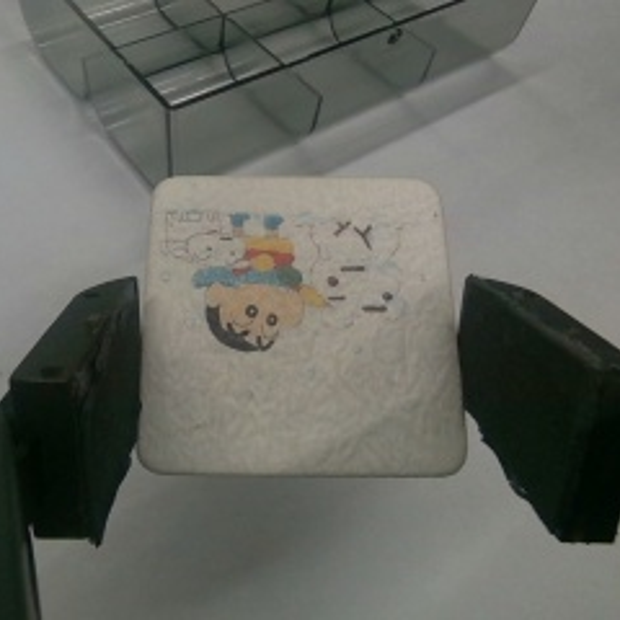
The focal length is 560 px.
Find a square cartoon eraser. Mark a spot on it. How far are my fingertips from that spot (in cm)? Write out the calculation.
Where the fingertips would meet: at (293, 320), depth ≈ 11.2 cm
Square cartoon eraser: at (300, 370), depth ≈ 8.8 cm
Ahead = object depth − fingertip depth = 8.8 − 11.2 = -2.4 cm
Right of the fingertips ≈ -0.1 cm
Down from the fingertips ≈ 0.8 cm
Total distance = √(ahead² + right² + down²) = √((-2.4)² + (-0.1)² + 0.8²) = 2.5 cm
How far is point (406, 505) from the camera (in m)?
0.147
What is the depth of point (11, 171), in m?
0.202
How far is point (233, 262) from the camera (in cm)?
9.4
